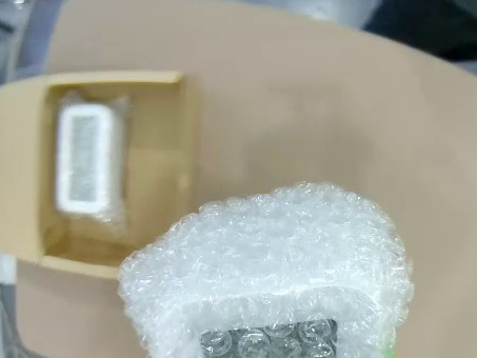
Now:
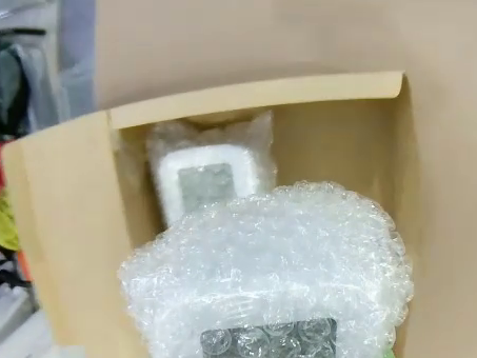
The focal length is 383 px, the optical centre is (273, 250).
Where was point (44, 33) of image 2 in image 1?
[13, 31]
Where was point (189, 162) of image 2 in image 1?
[78, 113]
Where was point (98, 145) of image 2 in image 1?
[36, 94]
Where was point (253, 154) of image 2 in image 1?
[112, 114]
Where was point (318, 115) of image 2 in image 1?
[157, 103]
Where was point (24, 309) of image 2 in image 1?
out of view
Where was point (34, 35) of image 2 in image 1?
[4, 30]
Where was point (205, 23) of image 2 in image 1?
[111, 44]
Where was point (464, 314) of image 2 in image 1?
hidden
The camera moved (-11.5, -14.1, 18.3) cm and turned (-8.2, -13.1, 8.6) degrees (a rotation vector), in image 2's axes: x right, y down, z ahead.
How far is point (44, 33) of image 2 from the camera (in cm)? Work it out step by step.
Match in image 1: (13, 31)
Lens distortion: too large to triangulate
Depth ≈ 107.3 cm
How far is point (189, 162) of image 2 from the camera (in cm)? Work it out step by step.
Match in image 1: (78, 113)
Lens distortion: too large to triangulate
Depth ≈ 25.2 cm
